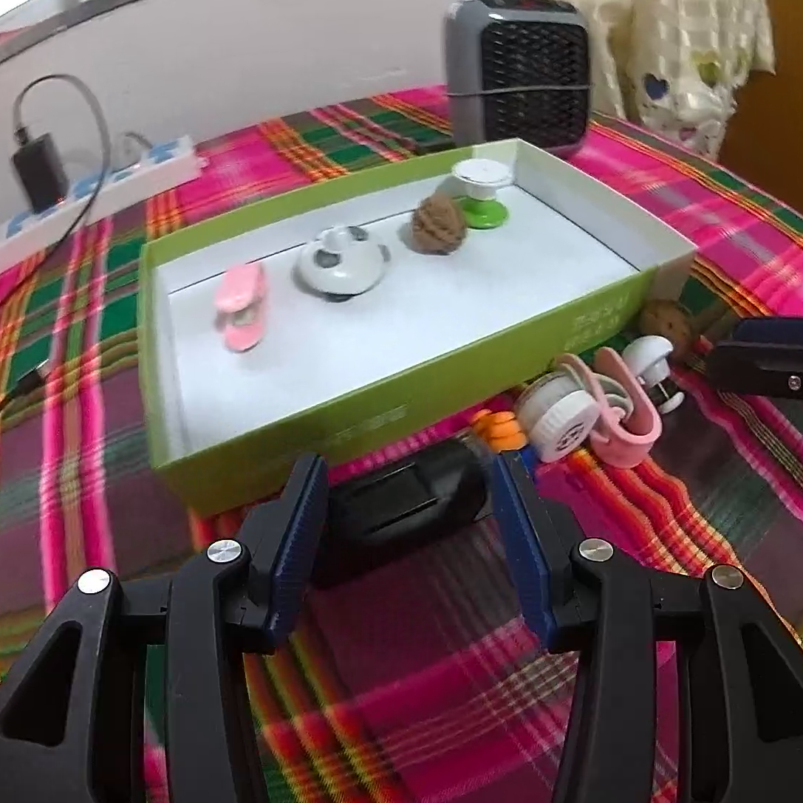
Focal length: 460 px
Q: Looking from the camera, where would a wedge on the pink clip stop it from drifting sideways into the green-footed spool, right or left?
A: right
Q: If I tell someone to run a cable straight from the camera to one object, which needs more cable, the green-footed spool or the white round cap at (558, 422)?
A: the green-footed spool
Q: A list of the two items meant to run from left to right was accidentally written right to left. Which item heads that mistaken list, the green-footed spool or the pink clip?
A: the green-footed spool
Q: From this camera angle, which side of the white round cap at (558, 422) should you avoid searching to find the black block at (403, 499): left or right?
A: right
Q: Scanning this photo from bottom to top, which of the green-footed spool or the white round cap at (558, 422) do you reach last?
A: the green-footed spool
